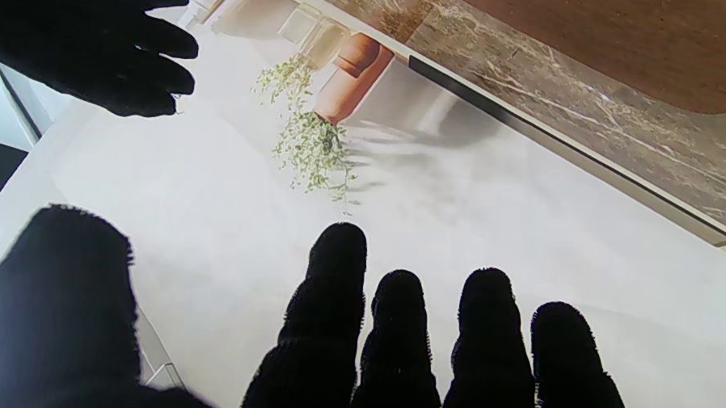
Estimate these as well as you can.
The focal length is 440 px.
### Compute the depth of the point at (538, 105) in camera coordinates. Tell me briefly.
The estimated depth of the point at (538, 105) from the camera is 46.6cm.

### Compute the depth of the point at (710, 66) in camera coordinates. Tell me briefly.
The estimated depth of the point at (710, 66) from the camera is 21.5cm.

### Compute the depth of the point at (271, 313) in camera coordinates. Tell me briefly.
The estimated depth of the point at (271, 313) from the camera is 67.1cm.

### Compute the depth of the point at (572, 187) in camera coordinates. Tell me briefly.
The estimated depth of the point at (572, 187) from the camera is 56.5cm.

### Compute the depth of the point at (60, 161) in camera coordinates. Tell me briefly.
The estimated depth of the point at (60, 161) from the camera is 99.8cm.

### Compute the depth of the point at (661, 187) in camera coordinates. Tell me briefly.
The estimated depth of the point at (661, 187) from the camera is 42.5cm.

